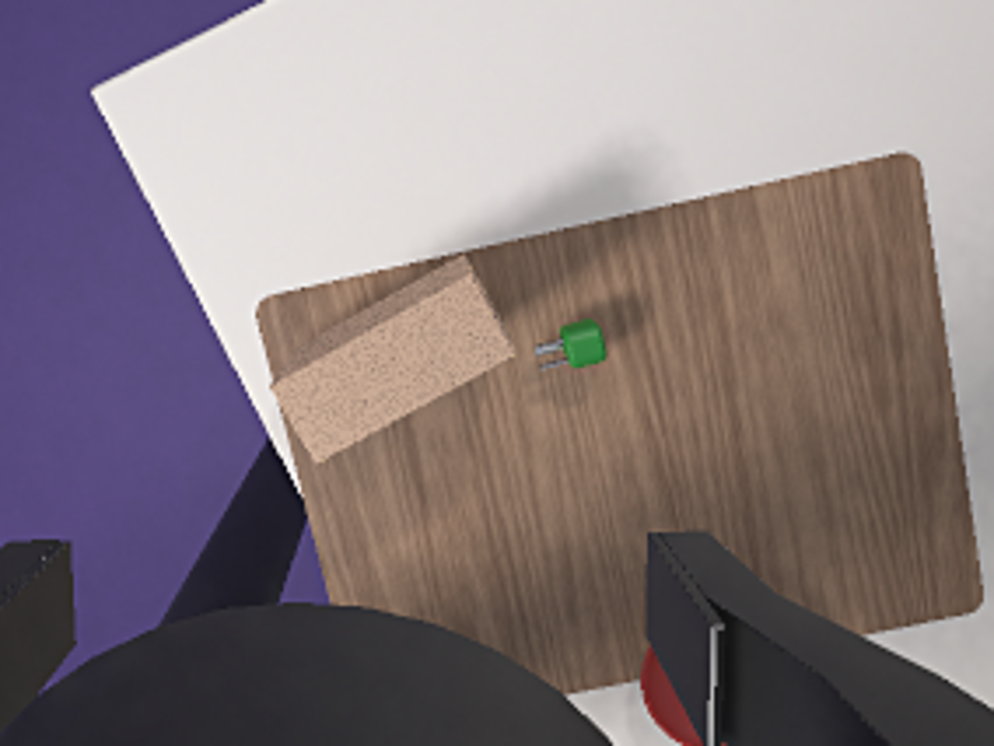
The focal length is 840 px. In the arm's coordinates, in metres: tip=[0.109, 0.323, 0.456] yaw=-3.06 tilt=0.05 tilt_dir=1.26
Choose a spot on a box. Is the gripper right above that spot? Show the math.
Box: at (390, 358)
Spot straight below the gripper: (413, 272)
Offset right in the image ≈ -0.011 m
Offset up in the image ≈ -0.034 m
Image right, in the arm's axes = (cos(yaw), sin(yaw)) = (cos(-3.06), sin(-3.06)) = (-0.997, -0.082)
Image up, in the arm's axes = (-sin(yaw), cos(yaw)) = (0.082, -0.997)
Move = offset right · image right + offset up · image up = -0.011 · (-0.997, -0.082) + (-0.034) · (0.082, -0.997) = (0.008, 0.035) m
Goal = tip + move = (0.109, 0.323) + (0.008, 0.035) = (0.117, 0.358) m
Length of the move = √(0.008² + 0.035²) = 0.036 m
Lined up (within 0.02 m)? 0.036 ≥ 0.02, so no
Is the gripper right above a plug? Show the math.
Plug: at (575, 344)
Spot straight below the gripper: (413, 272)
Offset right in the image ≈ 0.096 m
Offset up in the image ≈ -0.041 m
Image right, in the arm's axes = (cos(yaw), sin(yaw)) = (cos(-3.06), sin(-3.06)) = (-0.997, -0.082)
Image up, in the arm's axes = (-sin(yaw), cos(yaw)) = (0.082, -0.997)
Move = offset right · image right + offset up · image up = 0.096 · (-0.997, -0.082) + (-0.041) · (0.082, -0.997) = (-0.099, 0.033) m
Goal = tip + move = (0.109, 0.323) + (-0.099, 0.033) = (0.010, 0.356) m
Length of the move = √((-0.099)² + 0.033²) = 0.104 m
Lined up (within 0.02 m)? 0.104 ≥ 0.02, so no
